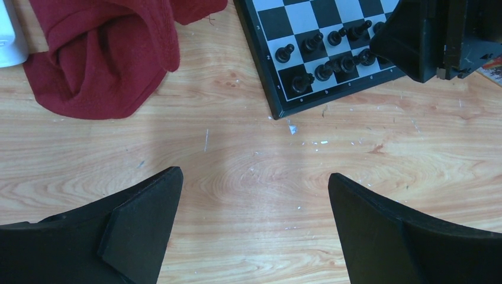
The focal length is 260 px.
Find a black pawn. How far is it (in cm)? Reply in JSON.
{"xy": [283, 54], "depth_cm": 25.3}
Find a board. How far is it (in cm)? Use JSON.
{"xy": [281, 22], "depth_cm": 26.5}
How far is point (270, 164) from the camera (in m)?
0.272
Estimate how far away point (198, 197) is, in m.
0.249
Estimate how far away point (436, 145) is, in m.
0.341
